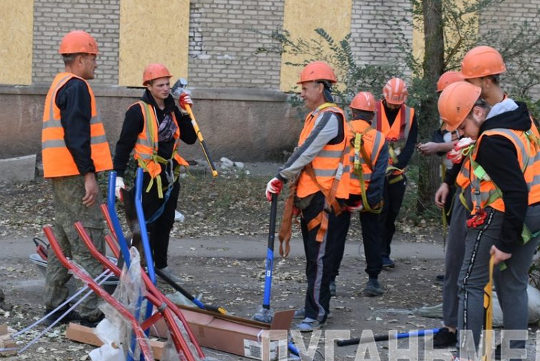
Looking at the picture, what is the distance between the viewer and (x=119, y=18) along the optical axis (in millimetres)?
15305

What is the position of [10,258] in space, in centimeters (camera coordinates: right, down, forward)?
(-247, 74, 873)

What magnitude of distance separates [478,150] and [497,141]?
0.13 m

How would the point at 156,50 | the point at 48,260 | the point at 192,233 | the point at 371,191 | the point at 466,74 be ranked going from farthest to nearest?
the point at 156,50 → the point at 192,233 → the point at 371,191 → the point at 48,260 → the point at 466,74

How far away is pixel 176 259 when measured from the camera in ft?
29.6

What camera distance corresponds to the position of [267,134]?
15611mm

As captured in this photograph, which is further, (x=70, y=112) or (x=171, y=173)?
(x=171, y=173)

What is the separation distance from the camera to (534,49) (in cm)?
1179

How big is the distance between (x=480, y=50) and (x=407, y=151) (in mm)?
3291

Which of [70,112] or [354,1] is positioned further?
[354,1]

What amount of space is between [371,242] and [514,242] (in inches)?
111

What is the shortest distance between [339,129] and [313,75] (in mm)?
415

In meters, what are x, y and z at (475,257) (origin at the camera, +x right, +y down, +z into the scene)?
(1.16, 0.44, 5.15)

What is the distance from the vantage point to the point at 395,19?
1526 cm

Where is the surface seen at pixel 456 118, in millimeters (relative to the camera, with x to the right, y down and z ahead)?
(1026, -339, 5044)

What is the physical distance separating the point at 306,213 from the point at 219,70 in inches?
367

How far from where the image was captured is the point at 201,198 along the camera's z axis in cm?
1206

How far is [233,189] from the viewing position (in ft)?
41.1

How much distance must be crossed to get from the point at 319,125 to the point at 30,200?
6982 mm

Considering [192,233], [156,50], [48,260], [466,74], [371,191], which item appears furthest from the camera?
[156,50]

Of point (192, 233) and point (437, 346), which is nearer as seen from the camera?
point (437, 346)

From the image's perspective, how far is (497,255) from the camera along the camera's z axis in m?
4.98

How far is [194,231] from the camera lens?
34.6ft
